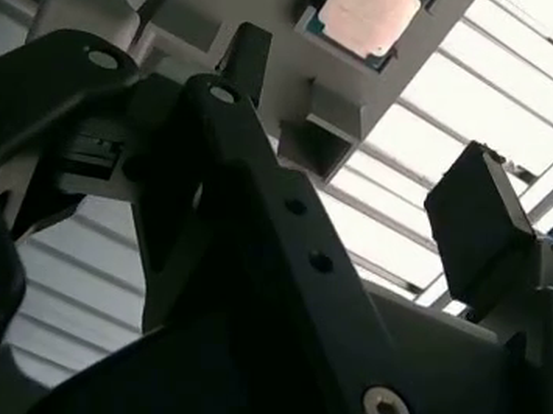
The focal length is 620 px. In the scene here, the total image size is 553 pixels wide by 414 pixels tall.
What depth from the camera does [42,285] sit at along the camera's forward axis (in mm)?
481

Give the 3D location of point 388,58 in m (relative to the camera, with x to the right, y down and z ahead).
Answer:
(0.061, -0.081, 0.326)

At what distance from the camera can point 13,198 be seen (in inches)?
3.41

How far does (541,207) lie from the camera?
0.395 m

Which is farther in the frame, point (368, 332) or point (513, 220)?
point (513, 220)

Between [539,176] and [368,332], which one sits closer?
[368,332]

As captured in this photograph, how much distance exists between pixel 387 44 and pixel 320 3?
0.136ft

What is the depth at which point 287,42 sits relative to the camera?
1.108 ft

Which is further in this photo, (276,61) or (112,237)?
(112,237)

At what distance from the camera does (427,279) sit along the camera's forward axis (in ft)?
1.450

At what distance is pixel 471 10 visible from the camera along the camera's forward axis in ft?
1.057

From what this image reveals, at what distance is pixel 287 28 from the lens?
1.091ft

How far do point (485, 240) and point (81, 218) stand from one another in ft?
1.177

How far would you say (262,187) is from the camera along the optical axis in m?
0.086

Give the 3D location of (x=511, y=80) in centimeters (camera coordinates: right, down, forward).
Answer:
(13.7, -7.4, 34.5)

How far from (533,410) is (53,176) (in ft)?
0.251

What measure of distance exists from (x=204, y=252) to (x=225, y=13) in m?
0.262

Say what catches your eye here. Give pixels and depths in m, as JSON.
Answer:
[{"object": "cpu", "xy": [371, 8], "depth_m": 0.306}]
